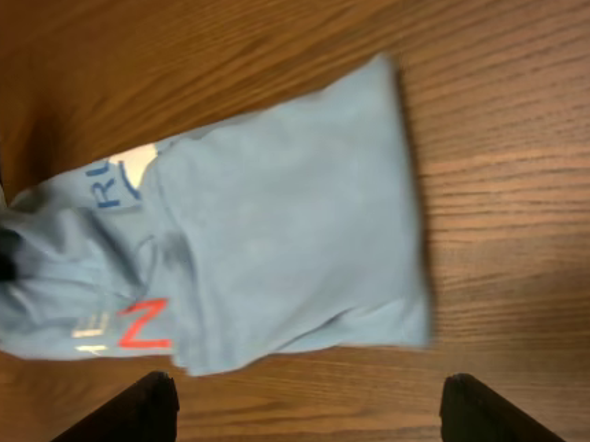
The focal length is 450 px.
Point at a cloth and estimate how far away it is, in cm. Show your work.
Location: (227, 260)
Edges: (169, 138), (201, 374)
Span in pixels = sqrt((201 - 169)^2 + (374 - 138)^2) = 238 px
Physical span ≈ 19.9 cm
Depth = focal length * physical span / span in pixels = 450 * 19.9 / 238 = 37.6 cm
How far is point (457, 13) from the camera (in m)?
0.277
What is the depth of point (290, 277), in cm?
32.2
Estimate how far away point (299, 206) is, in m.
0.325
